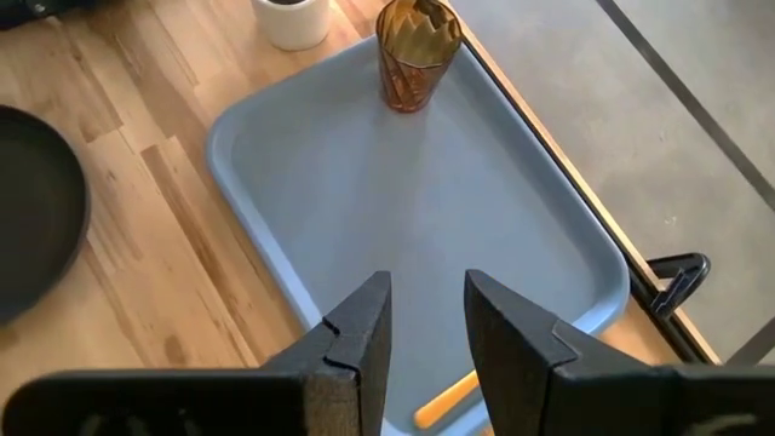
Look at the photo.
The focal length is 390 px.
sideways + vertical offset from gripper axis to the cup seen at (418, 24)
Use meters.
right: 0.013 m, up: 0.102 m
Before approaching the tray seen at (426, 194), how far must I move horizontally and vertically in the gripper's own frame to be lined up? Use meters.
right: 0.027 m, down: 0.085 m
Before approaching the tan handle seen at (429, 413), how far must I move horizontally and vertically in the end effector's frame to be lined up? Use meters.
right: 0.025 m, down: 0.282 m
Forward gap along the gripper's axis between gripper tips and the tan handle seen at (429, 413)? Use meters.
0.220 m
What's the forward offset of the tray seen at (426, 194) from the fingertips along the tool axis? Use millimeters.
366 mm
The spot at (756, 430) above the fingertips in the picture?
no
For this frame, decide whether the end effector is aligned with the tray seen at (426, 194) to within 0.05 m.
no
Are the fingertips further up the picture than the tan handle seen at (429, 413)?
yes
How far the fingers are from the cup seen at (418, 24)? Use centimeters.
37.3 cm
